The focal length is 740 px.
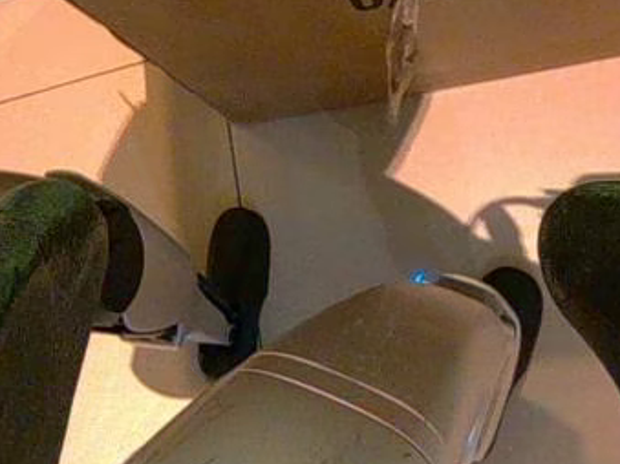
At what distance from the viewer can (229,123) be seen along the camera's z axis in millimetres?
754

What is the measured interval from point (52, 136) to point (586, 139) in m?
0.56

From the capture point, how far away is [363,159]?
0.71 metres

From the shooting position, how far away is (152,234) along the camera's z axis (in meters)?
0.49

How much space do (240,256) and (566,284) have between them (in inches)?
24.28

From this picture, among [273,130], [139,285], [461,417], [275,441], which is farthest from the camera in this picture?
[273,130]

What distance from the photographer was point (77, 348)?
0.09 metres

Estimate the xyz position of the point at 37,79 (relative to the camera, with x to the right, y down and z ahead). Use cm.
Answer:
(-31.5, -17.6, 82.6)

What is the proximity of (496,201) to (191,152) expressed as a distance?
1.021ft

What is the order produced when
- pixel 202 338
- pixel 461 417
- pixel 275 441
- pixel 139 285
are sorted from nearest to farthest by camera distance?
1. pixel 275 441
2. pixel 461 417
3. pixel 139 285
4. pixel 202 338

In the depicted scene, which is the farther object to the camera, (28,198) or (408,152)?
(408,152)

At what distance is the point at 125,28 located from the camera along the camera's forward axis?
469 millimetres

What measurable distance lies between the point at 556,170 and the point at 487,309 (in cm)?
34.8

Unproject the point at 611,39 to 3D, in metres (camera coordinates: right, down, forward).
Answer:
(0.249, -0.159, 0.605)

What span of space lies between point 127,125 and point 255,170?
0.519ft

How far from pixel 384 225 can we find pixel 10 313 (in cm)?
63.6

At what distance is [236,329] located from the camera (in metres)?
0.70

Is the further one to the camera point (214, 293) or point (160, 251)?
point (214, 293)

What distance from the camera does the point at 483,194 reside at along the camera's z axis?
0.68 metres

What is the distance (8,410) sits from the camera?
70 millimetres

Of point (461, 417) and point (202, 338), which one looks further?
point (202, 338)

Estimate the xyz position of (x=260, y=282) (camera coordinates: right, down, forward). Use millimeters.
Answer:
(-48, 49, 715)

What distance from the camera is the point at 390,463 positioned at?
185 millimetres
